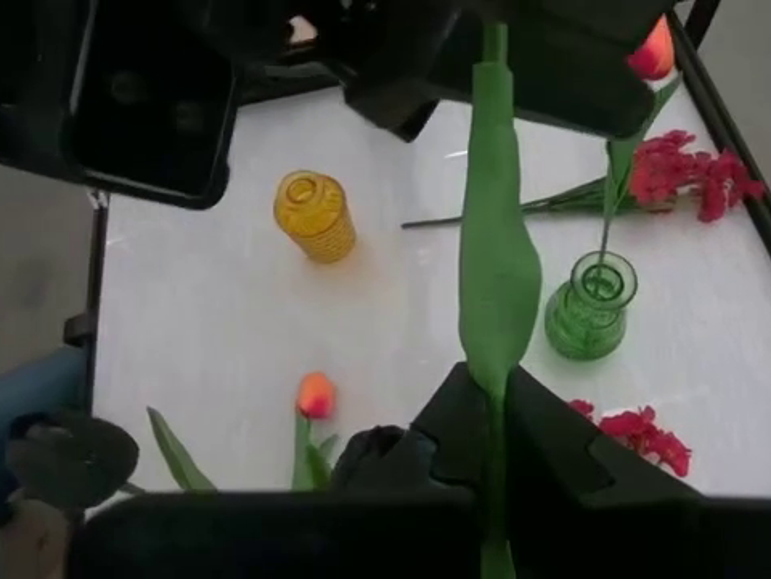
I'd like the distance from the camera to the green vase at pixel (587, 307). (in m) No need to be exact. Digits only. 0.41
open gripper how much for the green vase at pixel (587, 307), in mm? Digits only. 64
